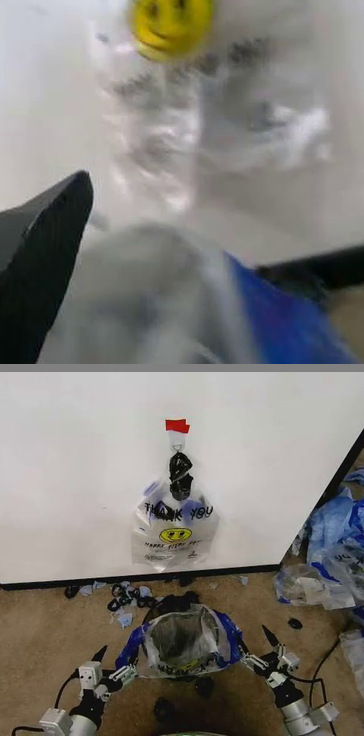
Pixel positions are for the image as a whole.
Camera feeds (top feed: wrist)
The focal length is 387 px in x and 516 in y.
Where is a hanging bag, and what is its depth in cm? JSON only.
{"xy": [180, 44], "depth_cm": 45.1}
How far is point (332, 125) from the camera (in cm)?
49.3
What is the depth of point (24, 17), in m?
0.576
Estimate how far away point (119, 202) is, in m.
0.654
